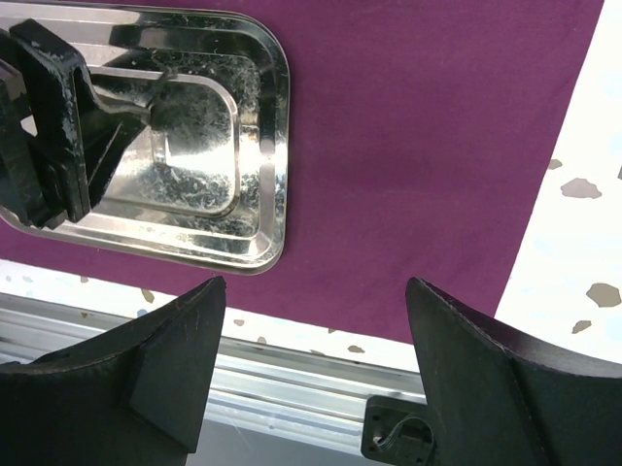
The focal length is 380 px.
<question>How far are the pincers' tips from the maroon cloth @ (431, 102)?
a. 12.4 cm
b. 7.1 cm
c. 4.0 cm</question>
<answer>a</answer>
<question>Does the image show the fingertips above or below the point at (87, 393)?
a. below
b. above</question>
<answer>b</answer>
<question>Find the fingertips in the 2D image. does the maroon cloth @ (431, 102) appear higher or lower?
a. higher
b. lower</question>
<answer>a</answer>
